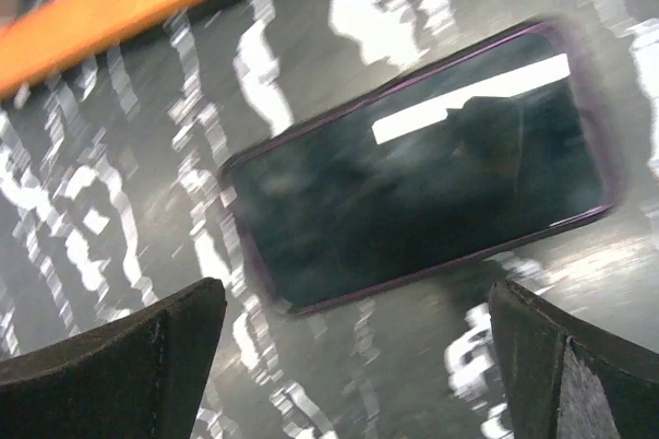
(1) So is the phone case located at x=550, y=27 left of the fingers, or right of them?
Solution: Right, no doubt.
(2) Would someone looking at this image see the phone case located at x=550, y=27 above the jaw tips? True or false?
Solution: True.
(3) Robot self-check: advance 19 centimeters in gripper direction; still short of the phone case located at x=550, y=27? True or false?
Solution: False
